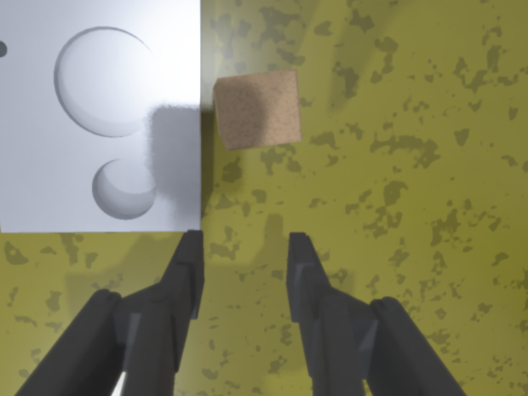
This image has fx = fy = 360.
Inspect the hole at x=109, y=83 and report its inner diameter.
~4.5 centimetres.

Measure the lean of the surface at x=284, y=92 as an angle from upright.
~90°.

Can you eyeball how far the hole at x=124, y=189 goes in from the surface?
~0.9 centimetres.

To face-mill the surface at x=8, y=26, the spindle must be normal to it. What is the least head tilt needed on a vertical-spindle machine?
~0°.

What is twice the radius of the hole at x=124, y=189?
~2.9 centimetres.

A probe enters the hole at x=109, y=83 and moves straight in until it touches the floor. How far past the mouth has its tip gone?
~0.5 centimetres.

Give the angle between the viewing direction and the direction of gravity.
~17°.

